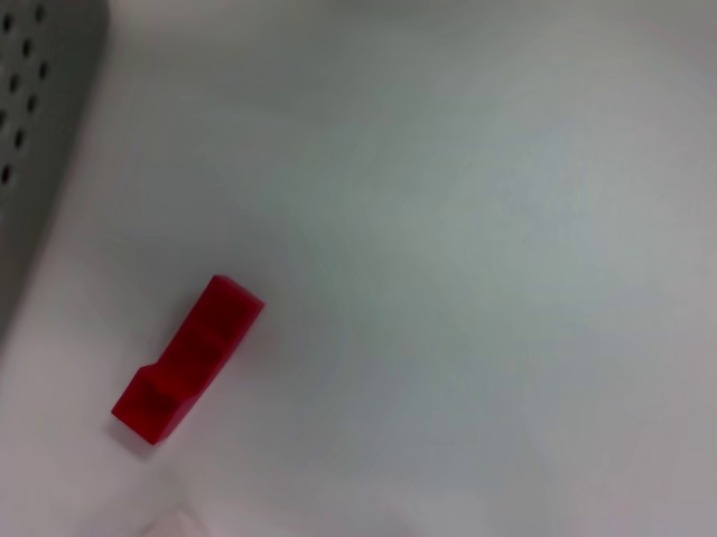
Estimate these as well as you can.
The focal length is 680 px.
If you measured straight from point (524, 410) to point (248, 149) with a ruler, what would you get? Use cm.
11.6

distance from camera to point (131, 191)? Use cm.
21.3

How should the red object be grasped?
Close the gripper gently across its two long sides.

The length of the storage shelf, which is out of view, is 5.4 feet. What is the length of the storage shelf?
5.4 feet

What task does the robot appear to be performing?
Picking up a small object

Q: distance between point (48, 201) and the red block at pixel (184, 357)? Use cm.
6.1

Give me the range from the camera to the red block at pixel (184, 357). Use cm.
19.4

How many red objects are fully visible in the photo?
One

